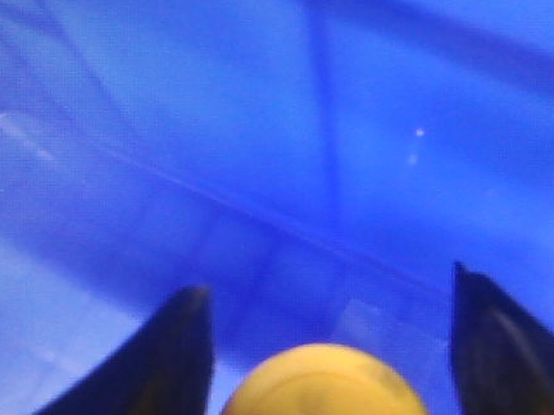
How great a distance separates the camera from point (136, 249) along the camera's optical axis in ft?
0.663

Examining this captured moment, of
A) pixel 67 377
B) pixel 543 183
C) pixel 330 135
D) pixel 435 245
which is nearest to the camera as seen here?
pixel 543 183

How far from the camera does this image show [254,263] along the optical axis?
0.645 feet

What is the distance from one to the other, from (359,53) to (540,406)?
53 mm

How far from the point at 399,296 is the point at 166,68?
3.88 inches

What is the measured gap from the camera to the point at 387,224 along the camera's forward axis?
0.516 feet

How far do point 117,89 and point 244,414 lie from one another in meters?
0.089

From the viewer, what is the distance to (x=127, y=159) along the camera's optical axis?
21.1 cm

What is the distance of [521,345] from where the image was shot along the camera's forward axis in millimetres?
87

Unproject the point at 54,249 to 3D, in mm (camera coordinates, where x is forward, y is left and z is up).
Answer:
(204, 69, -13)

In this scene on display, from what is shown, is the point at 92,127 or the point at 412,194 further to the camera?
the point at 92,127

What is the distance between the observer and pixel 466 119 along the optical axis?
96 millimetres

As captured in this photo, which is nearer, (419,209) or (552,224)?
(552,224)

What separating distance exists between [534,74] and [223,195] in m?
0.133

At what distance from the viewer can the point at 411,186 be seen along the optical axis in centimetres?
12.8

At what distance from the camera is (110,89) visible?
162 millimetres

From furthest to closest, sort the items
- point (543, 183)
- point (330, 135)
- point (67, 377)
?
point (67, 377)
point (330, 135)
point (543, 183)

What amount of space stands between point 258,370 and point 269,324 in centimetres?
7.7

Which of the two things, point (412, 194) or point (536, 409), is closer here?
point (536, 409)

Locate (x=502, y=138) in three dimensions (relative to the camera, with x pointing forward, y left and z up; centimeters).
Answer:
(9.6, -3.5, 1.1)

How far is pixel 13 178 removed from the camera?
213 mm

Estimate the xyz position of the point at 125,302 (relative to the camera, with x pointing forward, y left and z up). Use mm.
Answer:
(198, 45, -28)
